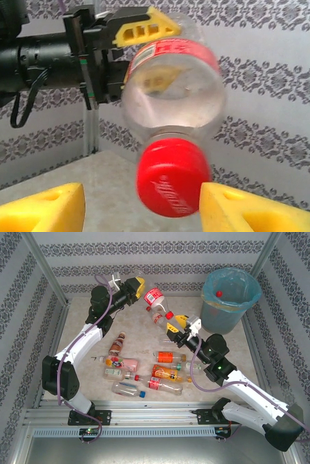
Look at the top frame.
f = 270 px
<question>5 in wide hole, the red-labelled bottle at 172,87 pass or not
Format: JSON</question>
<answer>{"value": true}</answer>
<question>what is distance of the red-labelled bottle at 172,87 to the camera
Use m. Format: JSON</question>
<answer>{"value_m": 0.153}</answer>
